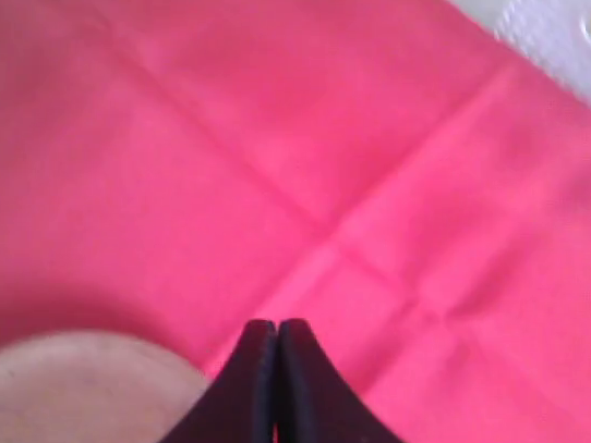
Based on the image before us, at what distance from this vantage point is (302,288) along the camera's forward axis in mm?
250

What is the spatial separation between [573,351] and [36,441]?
0.764ft

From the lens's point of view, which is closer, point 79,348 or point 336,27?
point 79,348

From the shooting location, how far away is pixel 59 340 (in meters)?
0.23

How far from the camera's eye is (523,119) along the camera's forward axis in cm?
27.6

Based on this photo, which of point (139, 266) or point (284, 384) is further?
point (139, 266)

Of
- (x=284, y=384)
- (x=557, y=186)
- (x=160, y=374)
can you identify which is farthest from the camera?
(x=557, y=186)

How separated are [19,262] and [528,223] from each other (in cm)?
24.0

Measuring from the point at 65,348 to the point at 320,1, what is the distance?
0.723 ft

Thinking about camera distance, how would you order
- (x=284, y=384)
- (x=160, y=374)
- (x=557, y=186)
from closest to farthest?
1. (x=284, y=384)
2. (x=160, y=374)
3. (x=557, y=186)

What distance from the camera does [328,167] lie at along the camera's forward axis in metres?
0.27

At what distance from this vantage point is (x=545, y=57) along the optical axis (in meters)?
0.27

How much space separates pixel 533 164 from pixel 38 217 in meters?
0.24

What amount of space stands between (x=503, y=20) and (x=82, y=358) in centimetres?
26.3

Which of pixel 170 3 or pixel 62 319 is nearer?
pixel 62 319

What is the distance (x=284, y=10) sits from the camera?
0.968 ft

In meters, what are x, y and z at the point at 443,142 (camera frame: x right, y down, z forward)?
(0.074, -0.040, 0.275)

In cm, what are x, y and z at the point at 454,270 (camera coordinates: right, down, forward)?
(7.4, 2.3, 25.6)

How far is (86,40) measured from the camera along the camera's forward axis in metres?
0.28

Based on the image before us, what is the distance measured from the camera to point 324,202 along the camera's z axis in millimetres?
263

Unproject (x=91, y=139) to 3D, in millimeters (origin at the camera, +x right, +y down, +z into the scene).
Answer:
(-103, -41, 266)

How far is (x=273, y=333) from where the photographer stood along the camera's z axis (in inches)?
4.23

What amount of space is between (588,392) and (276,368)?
7.83 inches
